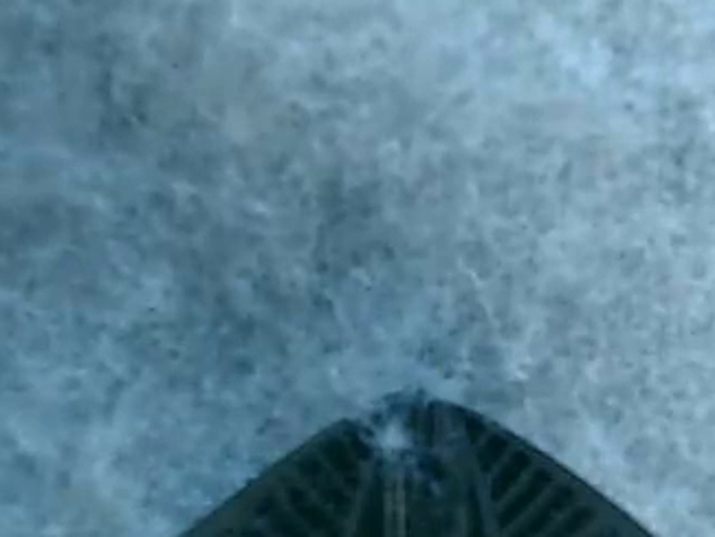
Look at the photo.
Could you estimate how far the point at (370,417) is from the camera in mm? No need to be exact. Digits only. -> 120
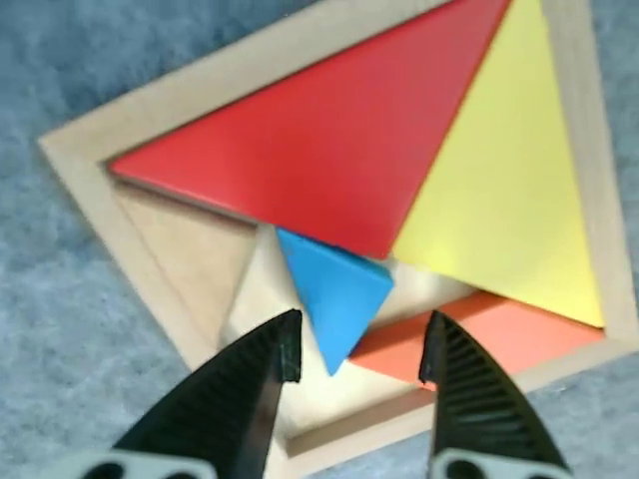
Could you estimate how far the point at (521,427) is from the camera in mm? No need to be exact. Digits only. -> 82
